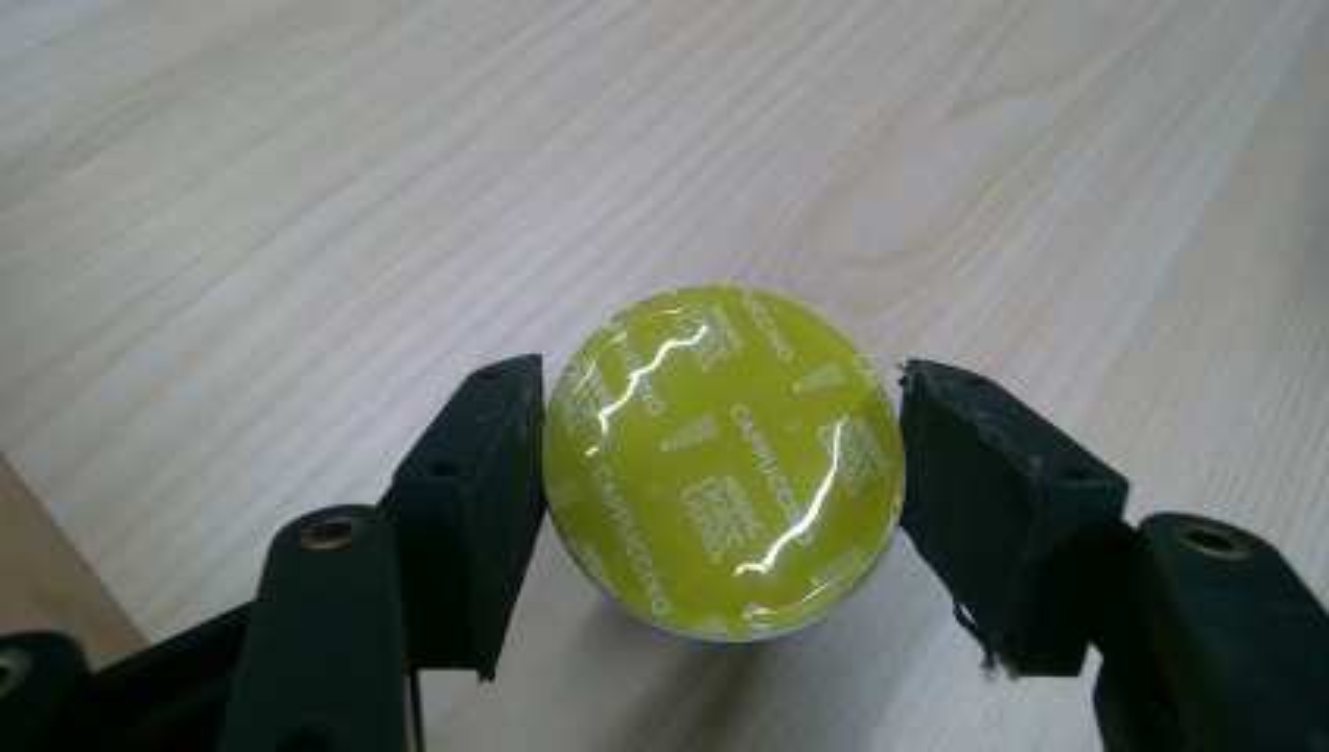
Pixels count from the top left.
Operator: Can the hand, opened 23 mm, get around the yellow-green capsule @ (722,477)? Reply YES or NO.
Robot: NO
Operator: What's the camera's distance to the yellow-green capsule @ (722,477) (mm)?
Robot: 84 mm
